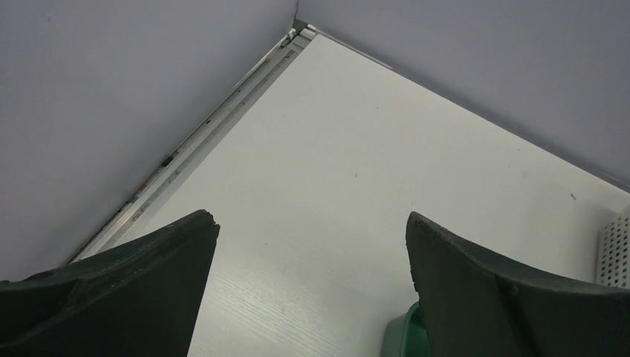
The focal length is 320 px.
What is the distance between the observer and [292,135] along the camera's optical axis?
1.606 ft

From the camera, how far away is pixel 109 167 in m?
0.38

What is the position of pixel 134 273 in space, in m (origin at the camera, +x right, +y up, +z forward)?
(-0.049, -0.024, 0.085)

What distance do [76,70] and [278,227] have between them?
0.26 m

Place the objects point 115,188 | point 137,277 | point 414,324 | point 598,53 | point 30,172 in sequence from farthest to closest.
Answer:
point 598,53 > point 115,188 > point 414,324 > point 30,172 > point 137,277

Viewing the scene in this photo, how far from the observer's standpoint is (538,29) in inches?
17.68

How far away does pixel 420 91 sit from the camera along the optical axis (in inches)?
23.02

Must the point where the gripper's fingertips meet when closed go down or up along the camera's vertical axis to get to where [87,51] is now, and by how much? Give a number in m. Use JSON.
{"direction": "up", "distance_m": 0.132}

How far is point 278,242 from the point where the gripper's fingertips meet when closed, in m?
0.27

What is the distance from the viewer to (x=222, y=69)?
49.4 centimetres

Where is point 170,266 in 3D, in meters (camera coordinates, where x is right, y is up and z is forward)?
(-0.049, -0.028, 0.105)

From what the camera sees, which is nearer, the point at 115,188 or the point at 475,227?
the point at 115,188

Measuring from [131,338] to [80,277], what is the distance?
2.4cm

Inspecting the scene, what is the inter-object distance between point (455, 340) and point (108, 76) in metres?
0.37

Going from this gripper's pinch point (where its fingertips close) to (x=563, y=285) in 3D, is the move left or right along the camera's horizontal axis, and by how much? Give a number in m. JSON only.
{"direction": "right", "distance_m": 0.056}

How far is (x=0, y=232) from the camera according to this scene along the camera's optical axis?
29.6 cm

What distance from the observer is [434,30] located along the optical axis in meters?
0.52

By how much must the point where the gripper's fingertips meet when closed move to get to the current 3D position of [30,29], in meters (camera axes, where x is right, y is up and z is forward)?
(-0.208, 0.129, 0.085)

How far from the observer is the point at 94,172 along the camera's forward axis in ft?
1.19

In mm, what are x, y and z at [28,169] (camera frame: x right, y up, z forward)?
(-264, 12, 289)

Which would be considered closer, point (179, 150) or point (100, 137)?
point (100, 137)

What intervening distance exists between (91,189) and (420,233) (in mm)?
392

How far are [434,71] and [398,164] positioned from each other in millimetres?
209

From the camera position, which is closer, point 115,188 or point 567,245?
point 115,188

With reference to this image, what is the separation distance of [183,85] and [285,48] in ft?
0.80

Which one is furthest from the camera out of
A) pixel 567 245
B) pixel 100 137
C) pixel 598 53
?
pixel 567 245

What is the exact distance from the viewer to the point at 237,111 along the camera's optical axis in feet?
1.68
